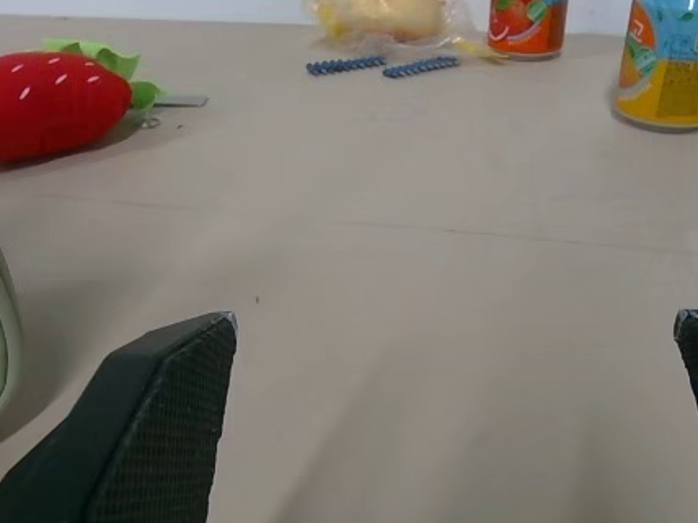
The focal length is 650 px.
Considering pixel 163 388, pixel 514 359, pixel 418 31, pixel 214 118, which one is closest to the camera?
pixel 163 388

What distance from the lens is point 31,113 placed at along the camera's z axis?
0.360 metres

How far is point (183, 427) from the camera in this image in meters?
0.079

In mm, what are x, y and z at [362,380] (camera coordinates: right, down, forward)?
(5, 39, 212)

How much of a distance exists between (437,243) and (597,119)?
18.1 centimetres

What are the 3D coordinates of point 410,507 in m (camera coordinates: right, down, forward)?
(0.016, 0.065, 0.170)

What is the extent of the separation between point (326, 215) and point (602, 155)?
163 millimetres

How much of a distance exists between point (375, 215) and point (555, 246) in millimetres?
84

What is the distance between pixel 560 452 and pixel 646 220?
0.155 meters

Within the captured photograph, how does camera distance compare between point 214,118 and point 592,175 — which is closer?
point 592,175

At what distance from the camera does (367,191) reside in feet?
1.076

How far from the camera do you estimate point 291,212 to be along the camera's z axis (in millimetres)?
313

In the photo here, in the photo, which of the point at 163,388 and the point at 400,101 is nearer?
the point at 163,388

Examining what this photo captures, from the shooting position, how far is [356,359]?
0.221m

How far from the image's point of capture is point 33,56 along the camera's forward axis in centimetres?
37.6

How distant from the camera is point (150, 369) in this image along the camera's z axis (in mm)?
75

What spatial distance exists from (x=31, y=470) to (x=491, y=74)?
0.462m

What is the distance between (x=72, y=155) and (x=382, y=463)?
289 mm

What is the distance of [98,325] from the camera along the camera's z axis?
0.243 metres

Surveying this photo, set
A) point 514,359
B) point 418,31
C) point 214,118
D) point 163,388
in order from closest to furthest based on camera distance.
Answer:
1. point 163,388
2. point 514,359
3. point 214,118
4. point 418,31

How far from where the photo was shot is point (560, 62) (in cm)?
49.0

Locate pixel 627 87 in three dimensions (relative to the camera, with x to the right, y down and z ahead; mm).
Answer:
(168, -106, 379)

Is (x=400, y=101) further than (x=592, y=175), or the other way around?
(x=400, y=101)
